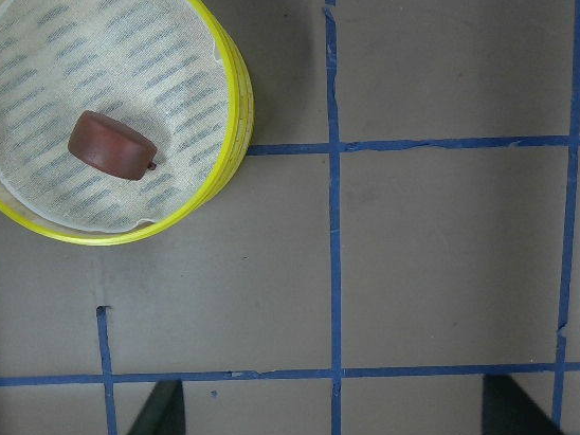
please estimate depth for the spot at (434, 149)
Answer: 486 millimeters
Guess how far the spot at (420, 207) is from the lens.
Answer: 495 millimeters
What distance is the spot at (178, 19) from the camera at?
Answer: 382 millimeters
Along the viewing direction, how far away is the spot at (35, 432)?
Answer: 544 millimeters
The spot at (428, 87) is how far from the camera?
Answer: 475 millimeters
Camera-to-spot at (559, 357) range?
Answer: 520 millimeters
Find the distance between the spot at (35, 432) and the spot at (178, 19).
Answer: 465 millimeters
